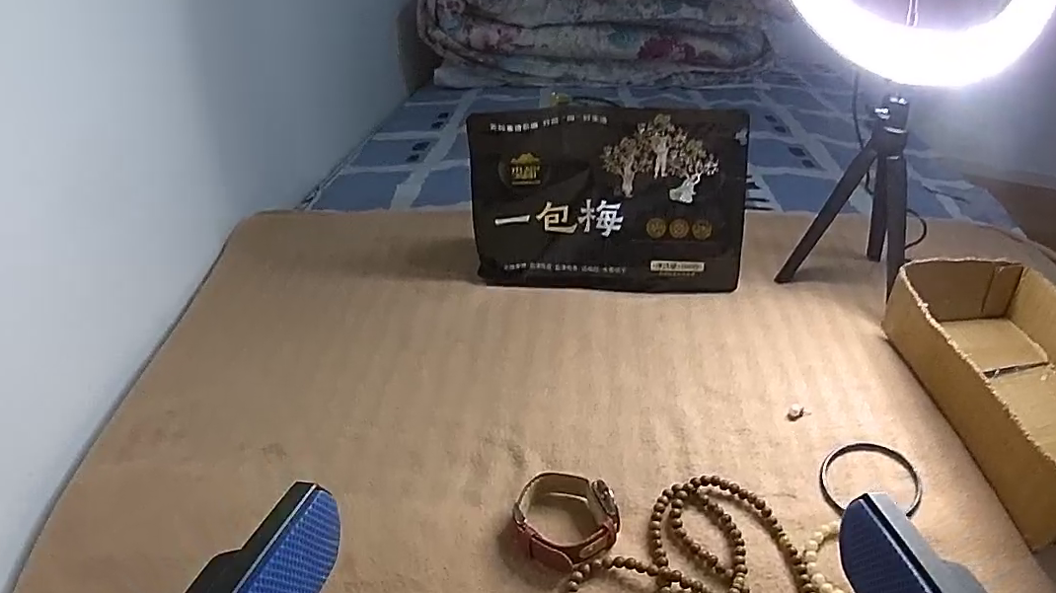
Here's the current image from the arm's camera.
**Question:** Give me the range from the camera to the black snack bag at 609,201. Give it in millimetres. Reply in plain English.
**Answer:** From the look of it, the black snack bag at 609,201 is 519 mm from the camera.

**Question:** Give me the range from the camera to the folded quilt at 597,4. Give it in millimetres. Reply in plain English.
**Answer:** From the look of it, the folded quilt at 597,4 is 1075 mm from the camera.

**Question:** Give me the range from the camera to the tan blanket at 405,408. Give it in millimetres. Reply in plain English.
**Answer:** From the look of it, the tan blanket at 405,408 is 415 mm from the camera.

**Question:** Give me the range from the camera to the watch at 567,529. Give it in millimetres. Reply in plain English.
**Answer:** From the look of it, the watch at 567,529 is 337 mm from the camera.

